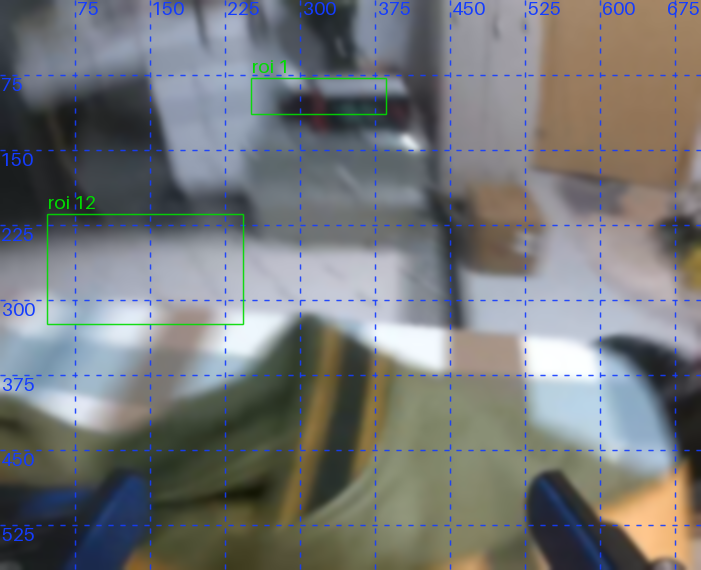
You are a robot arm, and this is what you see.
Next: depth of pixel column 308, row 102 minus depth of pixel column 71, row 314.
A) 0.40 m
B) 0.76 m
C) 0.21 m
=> B) 0.76 m
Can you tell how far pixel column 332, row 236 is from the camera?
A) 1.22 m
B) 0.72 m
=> A) 1.22 m
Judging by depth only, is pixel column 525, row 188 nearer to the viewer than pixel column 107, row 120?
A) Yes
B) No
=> A) Yes
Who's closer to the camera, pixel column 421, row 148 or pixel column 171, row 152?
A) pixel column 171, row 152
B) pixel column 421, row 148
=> B) pixel column 421, row 148
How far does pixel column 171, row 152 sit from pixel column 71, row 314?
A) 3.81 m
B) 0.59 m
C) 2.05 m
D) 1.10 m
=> D) 1.10 m
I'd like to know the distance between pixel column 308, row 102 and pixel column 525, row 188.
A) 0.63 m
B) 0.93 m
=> A) 0.63 m
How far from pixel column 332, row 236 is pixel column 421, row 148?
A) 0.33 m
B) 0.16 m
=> A) 0.33 m
